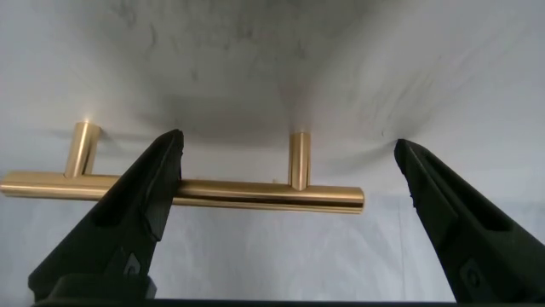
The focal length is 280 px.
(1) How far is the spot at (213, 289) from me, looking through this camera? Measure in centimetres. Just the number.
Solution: 51.4
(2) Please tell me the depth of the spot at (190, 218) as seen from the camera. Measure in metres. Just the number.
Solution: 0.535
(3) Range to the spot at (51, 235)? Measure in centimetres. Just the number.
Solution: 52.8
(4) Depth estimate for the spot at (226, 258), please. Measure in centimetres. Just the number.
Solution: 52.3
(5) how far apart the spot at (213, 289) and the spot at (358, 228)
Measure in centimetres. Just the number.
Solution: 29.5
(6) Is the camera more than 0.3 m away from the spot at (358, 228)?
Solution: yep
